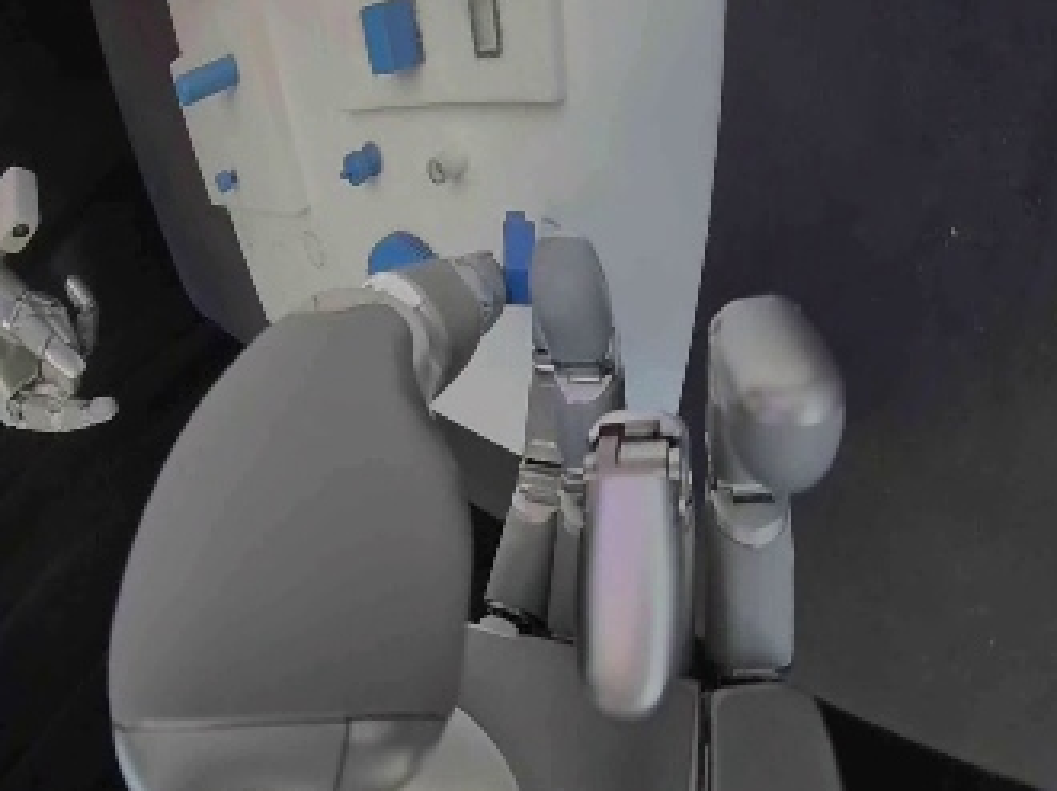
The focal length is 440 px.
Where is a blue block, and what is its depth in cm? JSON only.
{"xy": [395, 43], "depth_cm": 14.1}
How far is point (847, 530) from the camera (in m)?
0.147
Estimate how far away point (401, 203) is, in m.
0.215
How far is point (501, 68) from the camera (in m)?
0.138
